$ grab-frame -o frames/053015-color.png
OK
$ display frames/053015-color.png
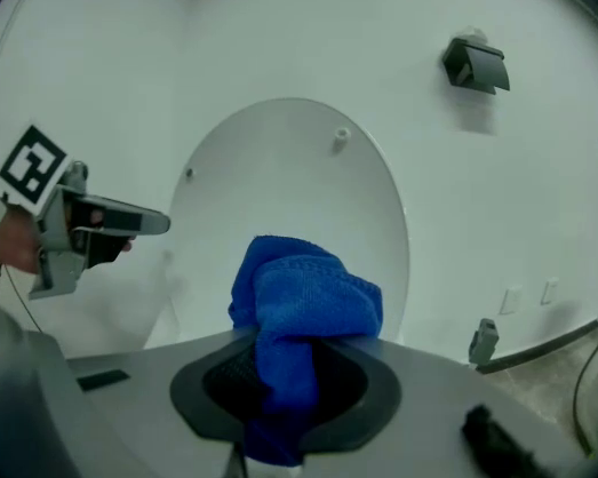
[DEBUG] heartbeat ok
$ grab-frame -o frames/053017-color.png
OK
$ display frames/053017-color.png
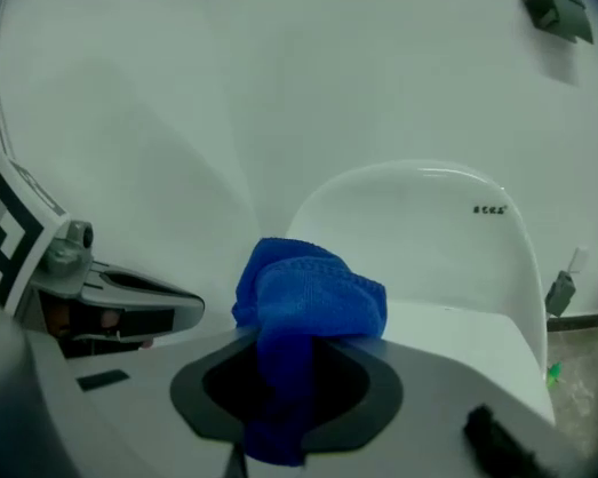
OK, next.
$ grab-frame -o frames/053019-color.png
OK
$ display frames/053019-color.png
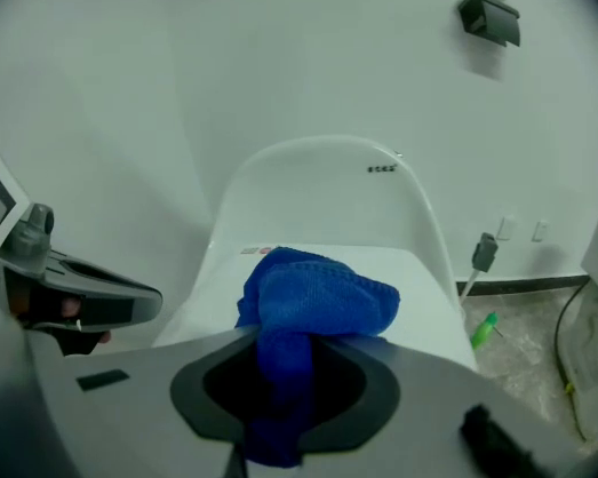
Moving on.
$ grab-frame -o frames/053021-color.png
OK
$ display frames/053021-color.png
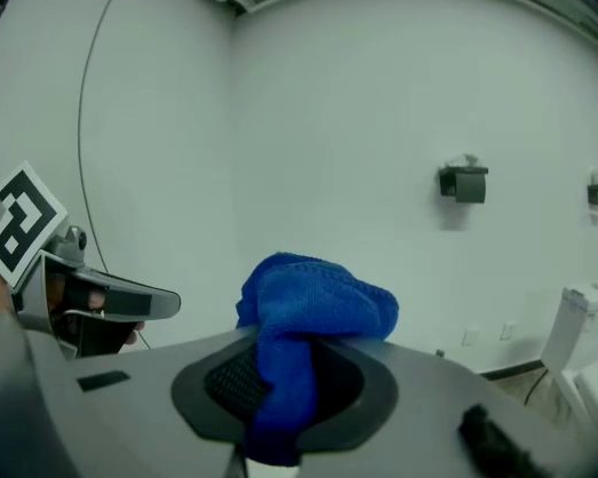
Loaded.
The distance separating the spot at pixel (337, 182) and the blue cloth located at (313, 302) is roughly 73.0 centimetres.
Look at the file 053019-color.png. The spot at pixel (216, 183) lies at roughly 67.1 centimetres from the camera.
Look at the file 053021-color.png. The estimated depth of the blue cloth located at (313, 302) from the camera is 8.6 centimetres.
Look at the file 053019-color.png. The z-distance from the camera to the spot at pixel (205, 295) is 23.5 centimetres.
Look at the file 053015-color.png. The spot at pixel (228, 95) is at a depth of 45.9 centimetres.
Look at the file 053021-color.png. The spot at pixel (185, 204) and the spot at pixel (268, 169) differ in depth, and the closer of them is the spot at pixel (185, 204).
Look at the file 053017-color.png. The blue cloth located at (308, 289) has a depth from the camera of 8.8 centimetres.
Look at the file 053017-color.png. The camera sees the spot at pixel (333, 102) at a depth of 40.2 centimetres.
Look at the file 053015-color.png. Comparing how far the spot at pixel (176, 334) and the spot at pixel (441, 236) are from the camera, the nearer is the spot at pixel (176, 334).
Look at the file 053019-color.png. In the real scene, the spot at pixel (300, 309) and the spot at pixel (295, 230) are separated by 24.4 centimetres, point to point.
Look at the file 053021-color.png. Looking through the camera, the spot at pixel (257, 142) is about 84.1 centimetres away.
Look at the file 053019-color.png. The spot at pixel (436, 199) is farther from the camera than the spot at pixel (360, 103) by 7.2 centimetres.
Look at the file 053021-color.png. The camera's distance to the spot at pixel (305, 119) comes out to 73.4 centimetres.
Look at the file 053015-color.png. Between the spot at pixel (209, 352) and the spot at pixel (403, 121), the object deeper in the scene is the spot at pixel (403, 121).
